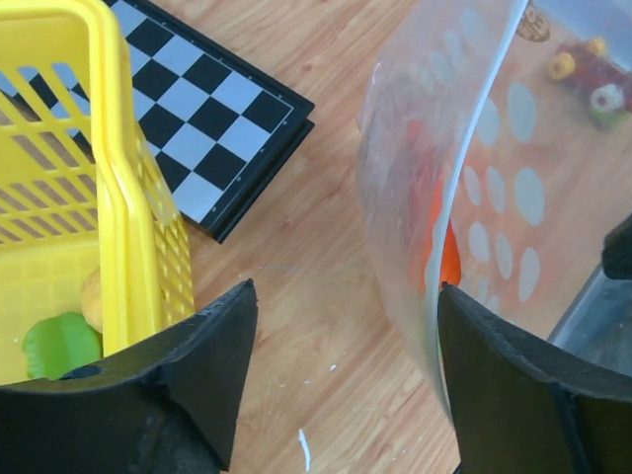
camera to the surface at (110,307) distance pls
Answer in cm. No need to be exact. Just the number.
16

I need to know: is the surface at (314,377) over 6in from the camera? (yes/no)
yes

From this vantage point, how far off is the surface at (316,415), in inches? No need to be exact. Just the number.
15

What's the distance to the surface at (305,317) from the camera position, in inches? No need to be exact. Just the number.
15

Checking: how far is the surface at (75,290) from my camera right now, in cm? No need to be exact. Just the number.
39

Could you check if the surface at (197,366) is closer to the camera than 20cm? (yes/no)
yes

